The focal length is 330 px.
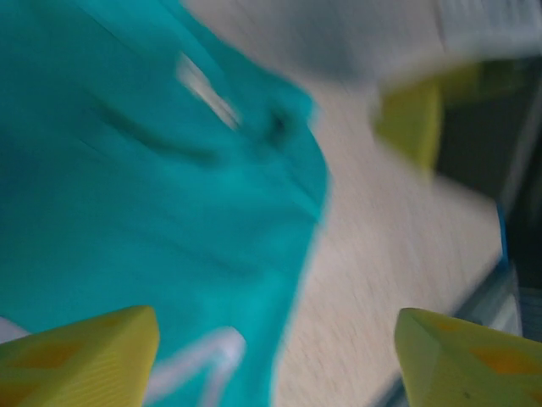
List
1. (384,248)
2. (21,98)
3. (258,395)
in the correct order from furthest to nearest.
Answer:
(384,248)
(258,395)
(21,98)

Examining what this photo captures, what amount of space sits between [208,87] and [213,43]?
29 millimetres

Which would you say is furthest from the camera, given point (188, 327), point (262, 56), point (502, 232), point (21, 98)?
point (502, 232)

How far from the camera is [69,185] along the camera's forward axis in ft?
0.478

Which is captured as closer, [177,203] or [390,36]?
[177,203]

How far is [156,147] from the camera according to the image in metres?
0.171

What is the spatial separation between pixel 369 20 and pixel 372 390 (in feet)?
1.149

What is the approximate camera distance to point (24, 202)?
0.443 feet

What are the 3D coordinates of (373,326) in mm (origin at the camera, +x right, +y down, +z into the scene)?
(95, 115, 305)

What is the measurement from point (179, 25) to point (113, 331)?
0.169 meters

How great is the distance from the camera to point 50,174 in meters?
0.141

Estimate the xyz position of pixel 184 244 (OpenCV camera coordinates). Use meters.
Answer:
(-0.047, 0.023, 0.179)

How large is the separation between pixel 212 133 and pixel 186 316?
10.3 cm

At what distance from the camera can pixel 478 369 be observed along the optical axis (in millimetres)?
61

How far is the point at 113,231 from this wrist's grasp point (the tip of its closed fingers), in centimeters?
10.1

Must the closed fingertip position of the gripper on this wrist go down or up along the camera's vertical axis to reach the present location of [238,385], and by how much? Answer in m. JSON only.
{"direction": "down", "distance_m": 0.074}

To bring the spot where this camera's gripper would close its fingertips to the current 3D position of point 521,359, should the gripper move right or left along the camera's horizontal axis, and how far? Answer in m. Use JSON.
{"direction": "right", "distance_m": 0.050}

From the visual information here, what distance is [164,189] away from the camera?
17.4 cm

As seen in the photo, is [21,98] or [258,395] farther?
[258,395]

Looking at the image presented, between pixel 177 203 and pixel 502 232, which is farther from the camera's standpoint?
pixel 502 232

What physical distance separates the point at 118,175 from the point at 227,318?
0.327 ft

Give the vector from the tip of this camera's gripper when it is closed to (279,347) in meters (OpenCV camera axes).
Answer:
(0.005, 0.061, 0.124)

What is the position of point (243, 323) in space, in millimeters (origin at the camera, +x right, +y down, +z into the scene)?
(-17, 73, 199)

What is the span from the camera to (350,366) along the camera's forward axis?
28.2cm

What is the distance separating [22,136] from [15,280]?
59mm

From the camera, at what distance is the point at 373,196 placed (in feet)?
1.022

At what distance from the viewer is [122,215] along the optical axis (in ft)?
0.522
